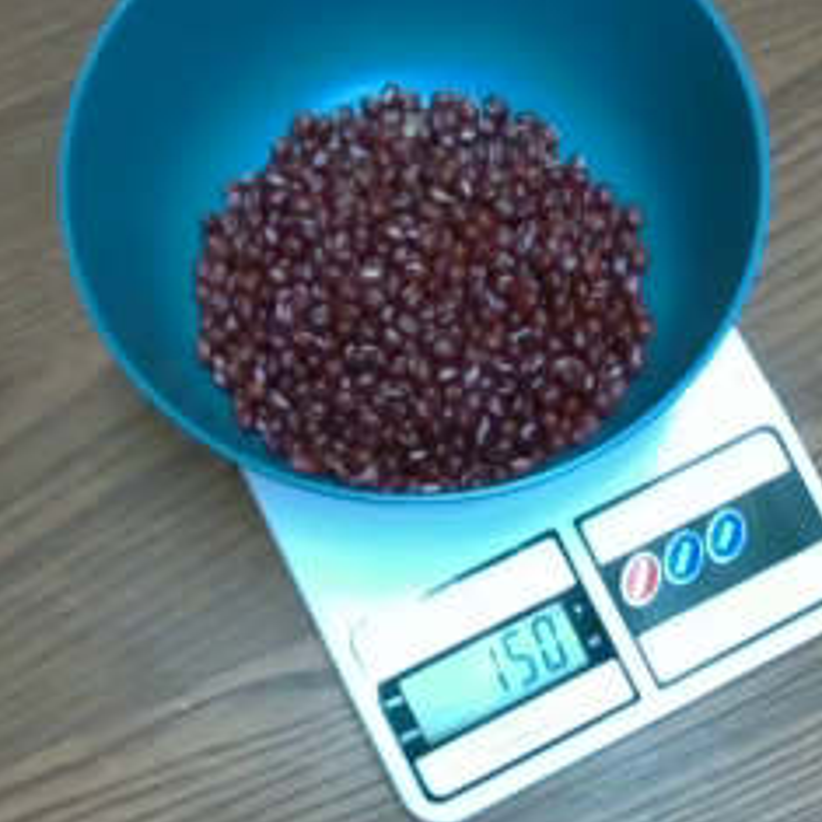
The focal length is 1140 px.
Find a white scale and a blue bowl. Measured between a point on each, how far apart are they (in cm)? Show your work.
White scale: pixel (547, 610), depth ~ 33.2 cm
Blue bowl: pixel (267, 29), depth ~ 31.2 cm
Difference in the image plane ~ 17.9 cm
Depth difference = 33.2 - 31.2 = 2.0 cm
Total distance = sqrt(difference in the image plane**2 + depth difference**2) = sqrt(17.9**2 + 2.0**2) = 18.0 cm
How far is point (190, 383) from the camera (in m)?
0.299
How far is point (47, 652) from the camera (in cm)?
34.5
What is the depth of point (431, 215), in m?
0.319
